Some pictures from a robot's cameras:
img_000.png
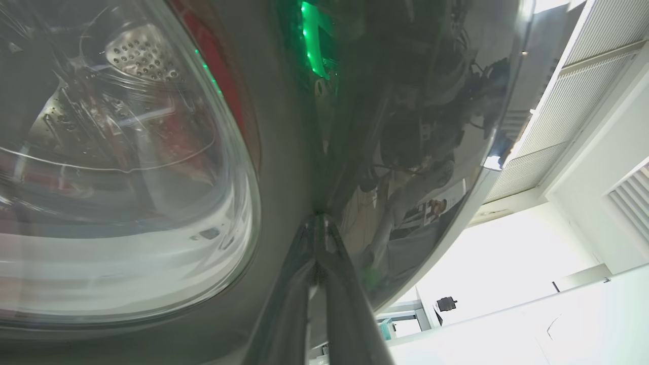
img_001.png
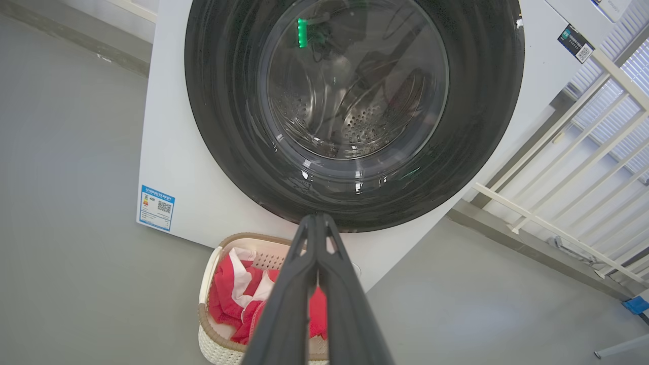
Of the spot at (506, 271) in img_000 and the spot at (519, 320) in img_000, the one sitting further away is the spot at (506, 271) in img_000.
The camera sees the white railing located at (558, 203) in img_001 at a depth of 1.26 metres.
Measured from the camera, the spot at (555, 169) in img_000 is 2.02 metres away.
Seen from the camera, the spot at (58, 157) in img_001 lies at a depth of 0.54 metres.
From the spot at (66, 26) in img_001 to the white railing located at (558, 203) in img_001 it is 2.29 metres.
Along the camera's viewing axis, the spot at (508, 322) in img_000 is 1.23 metres out.
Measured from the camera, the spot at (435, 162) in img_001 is 0.39 metres away.
